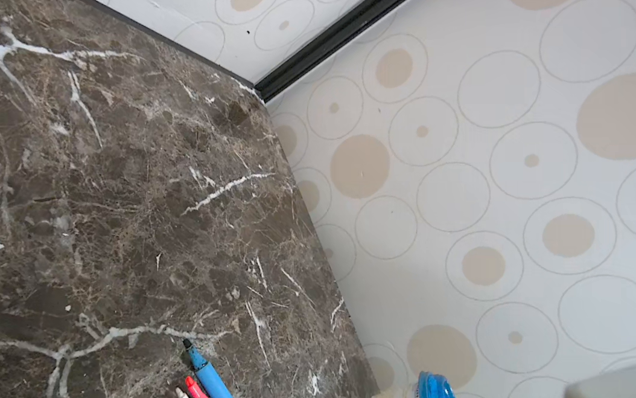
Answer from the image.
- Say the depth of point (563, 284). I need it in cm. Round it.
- About 67 cm.
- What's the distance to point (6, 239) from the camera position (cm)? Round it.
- About 22 cm.
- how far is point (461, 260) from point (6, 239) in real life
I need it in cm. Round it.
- About 65 cm.
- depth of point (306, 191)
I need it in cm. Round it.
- About 81 cm.
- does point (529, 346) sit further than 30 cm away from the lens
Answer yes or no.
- Yes.
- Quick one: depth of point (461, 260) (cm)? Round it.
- About 72 cm.
